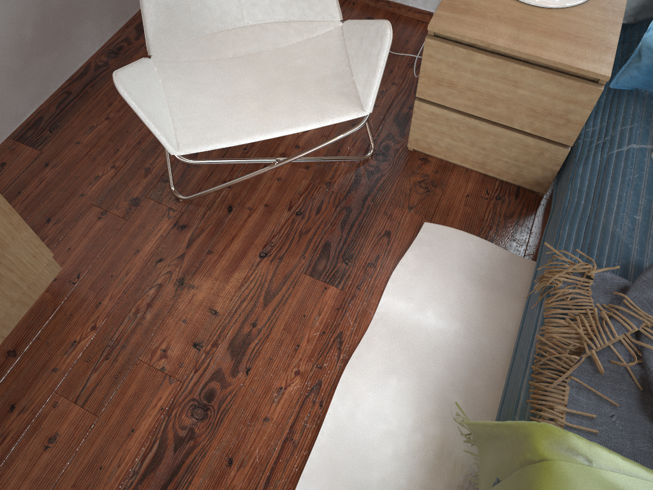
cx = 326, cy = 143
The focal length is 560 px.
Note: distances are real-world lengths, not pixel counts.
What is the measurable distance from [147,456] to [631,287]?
1.10 meters

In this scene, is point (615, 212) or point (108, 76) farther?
point (108, 76)

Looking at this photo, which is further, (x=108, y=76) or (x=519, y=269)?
(x=108, y=76)

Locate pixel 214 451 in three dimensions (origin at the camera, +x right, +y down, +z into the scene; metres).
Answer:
(-0.25, 0.69, 1.25)

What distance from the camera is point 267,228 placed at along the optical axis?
1600 mm

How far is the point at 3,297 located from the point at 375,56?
1.02 m

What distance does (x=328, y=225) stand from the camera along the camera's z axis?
1.60 metres

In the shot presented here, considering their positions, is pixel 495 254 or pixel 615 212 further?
pixel 495 254

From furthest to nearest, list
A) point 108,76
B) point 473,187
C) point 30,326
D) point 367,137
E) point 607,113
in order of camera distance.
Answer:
point 108,76
point 367,137
point 473,187
point 607,113
point 30,326

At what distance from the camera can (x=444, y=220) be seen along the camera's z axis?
161 cm

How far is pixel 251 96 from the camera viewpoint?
151 cm

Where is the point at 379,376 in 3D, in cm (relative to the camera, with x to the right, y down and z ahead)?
(13, 55, 132)

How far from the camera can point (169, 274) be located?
1.52 metres

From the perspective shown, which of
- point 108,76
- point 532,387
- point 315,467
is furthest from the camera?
point 108,76

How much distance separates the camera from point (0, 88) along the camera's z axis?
173 centimetres

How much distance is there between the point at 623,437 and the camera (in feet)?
3.24

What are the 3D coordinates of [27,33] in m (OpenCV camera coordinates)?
(-0.94, -0.35, 1.76)

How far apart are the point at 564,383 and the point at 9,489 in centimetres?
119

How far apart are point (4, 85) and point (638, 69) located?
1.85m

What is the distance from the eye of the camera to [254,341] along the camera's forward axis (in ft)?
4.60

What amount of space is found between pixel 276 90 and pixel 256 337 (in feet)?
2.13

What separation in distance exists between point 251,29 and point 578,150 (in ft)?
3.30

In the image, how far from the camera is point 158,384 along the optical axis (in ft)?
4.41
